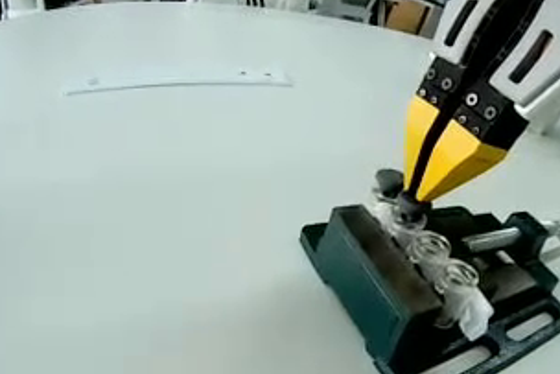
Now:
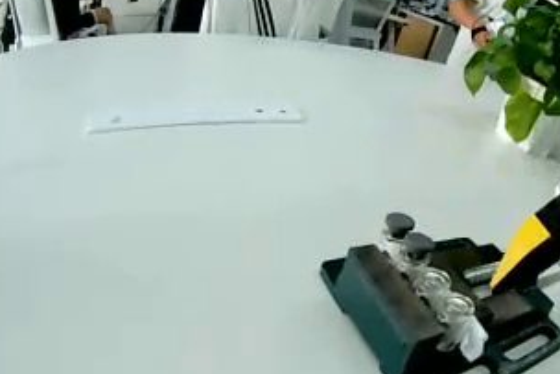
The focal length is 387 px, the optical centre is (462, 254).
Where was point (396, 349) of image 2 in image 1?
[387, 325]
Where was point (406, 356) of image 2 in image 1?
[397, 333]
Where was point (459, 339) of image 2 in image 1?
[459, 315]
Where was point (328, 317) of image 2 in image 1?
[311, 290]
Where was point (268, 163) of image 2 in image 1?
[249, 125]
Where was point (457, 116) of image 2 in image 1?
hidden
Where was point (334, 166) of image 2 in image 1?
[320, 130]
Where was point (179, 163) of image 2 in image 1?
[155, 125]
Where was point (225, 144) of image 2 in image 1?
[205, 107]
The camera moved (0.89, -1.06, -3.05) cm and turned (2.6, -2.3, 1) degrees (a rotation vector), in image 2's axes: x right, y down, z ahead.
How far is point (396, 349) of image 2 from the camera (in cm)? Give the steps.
In image 1: (387, 325)
Lens distortion: small
Corrected for the turn = (387, 325) rotated by (-2.6, 2.3, -1) degrees = (404, 344)
Shift in x = 404 − 396 = 8 px, too small to triangulate
Depth ≈ 20.8 cm
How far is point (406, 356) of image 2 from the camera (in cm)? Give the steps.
In image 1: (397, 333)
Lens distortion: small
Corrected for the turn = (397, 333) rotated by (-2.6, 2.3, -1) degrees = (414, 352)
Shift in x = 414 − 406 = 8 px, too small to triangulate
Depth ≈ 20.4 cm
